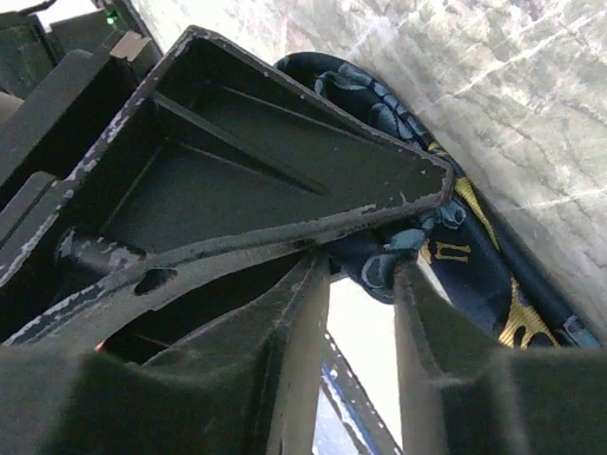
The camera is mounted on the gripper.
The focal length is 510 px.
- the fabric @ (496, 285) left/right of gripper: Right
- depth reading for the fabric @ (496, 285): 142 millimeters
